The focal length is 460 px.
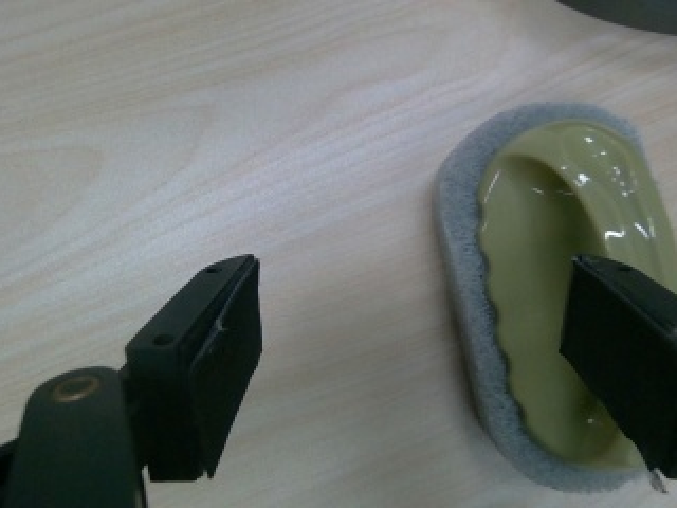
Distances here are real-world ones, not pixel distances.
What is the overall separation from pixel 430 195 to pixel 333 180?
38 mm

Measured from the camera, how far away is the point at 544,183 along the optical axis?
0.137 meters

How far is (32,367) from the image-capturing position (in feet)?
0.550

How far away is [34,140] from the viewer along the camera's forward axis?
0.169 m

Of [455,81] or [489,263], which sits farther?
[455,81]

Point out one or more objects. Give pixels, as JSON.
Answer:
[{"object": "sponge", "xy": [563, 307]}]

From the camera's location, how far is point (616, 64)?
180mm

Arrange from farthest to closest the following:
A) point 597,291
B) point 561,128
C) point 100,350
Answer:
1. point 100,350
2. point 561,128
3. point 597,291

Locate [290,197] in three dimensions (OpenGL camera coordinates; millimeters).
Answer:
(-18, 21, -173)

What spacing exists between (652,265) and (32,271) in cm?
20.0

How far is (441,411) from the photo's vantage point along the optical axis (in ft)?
0.571

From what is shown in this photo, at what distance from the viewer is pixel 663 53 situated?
181mm

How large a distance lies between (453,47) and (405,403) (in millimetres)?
140

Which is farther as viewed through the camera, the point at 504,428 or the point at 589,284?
the point at 504,428

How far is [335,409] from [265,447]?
29mm

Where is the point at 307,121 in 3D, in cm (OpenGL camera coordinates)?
(-1.1, 5.0, -17.4)

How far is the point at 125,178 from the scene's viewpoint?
0.559ft

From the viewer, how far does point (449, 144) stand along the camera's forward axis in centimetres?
17.6
